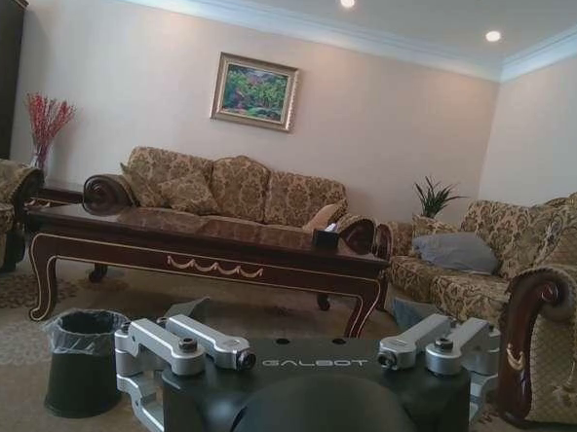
Range to point (x=295, y=28), in m? Answer in JSON. -> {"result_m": 3.78}
From the camera, how far is point (x=411, y=257), in m? Answer in JSON. -> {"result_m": 2.61}
Is point (x=449, y=127) farther from the camera than point (x=140, y=8), or is it the other way around? Answer in JSON. -> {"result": "point (x=449, y=127)"}
Estimate, in the real 3D scene, the distance from point (x=526, y=45) to point (x=140, y=8). (in m) Answer in JSON. -> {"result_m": 3.69}
